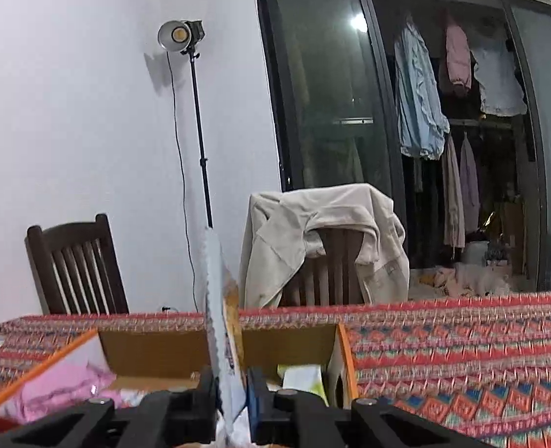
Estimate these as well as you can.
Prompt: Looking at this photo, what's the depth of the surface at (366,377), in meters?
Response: about 0.41 metres

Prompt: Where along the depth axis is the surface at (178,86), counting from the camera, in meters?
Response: about 1.86 metres

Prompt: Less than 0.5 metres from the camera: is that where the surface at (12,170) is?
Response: no

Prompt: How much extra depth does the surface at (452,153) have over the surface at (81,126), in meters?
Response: about 1.68 metres

